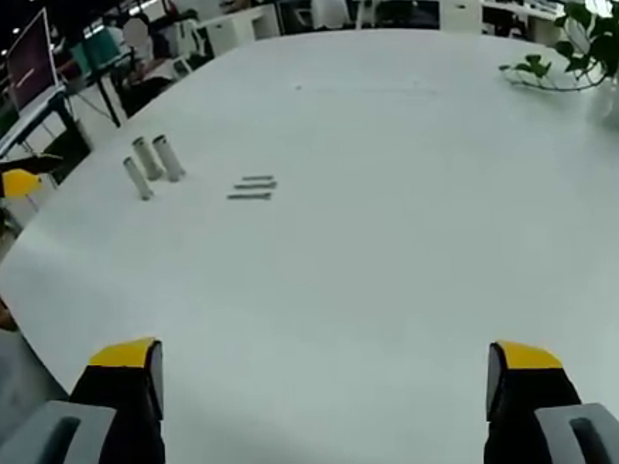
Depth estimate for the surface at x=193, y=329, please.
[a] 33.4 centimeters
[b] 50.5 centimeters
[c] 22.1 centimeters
c
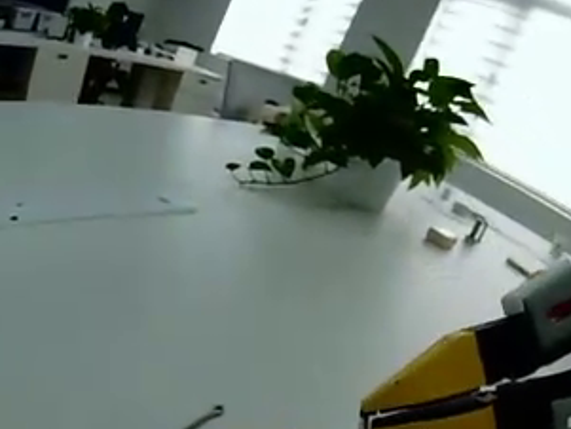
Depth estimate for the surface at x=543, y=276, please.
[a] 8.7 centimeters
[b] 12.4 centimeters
b
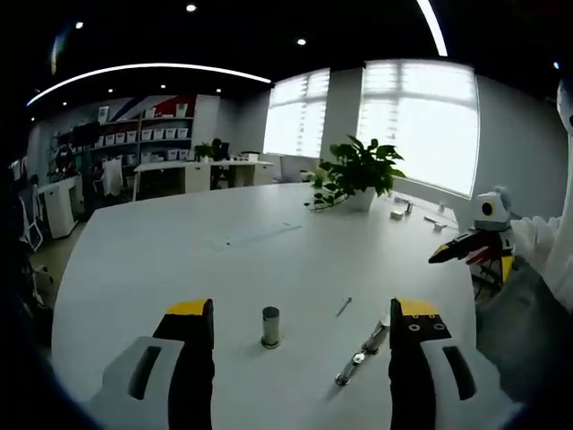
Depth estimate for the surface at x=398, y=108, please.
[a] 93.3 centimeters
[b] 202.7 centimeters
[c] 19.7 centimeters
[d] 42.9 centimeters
b
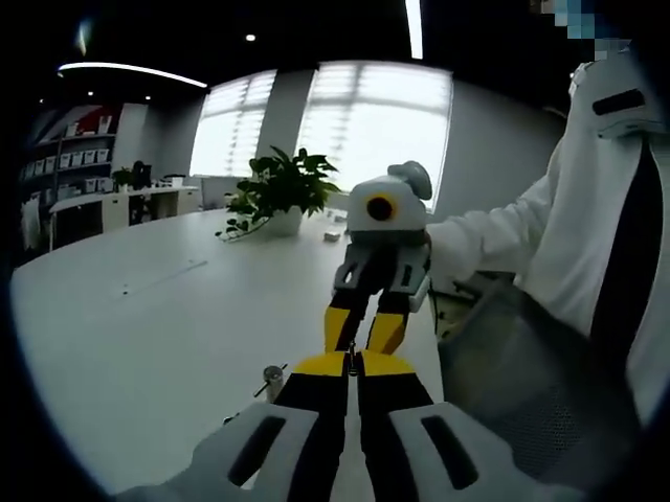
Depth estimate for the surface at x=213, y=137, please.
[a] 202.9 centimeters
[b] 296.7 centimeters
b
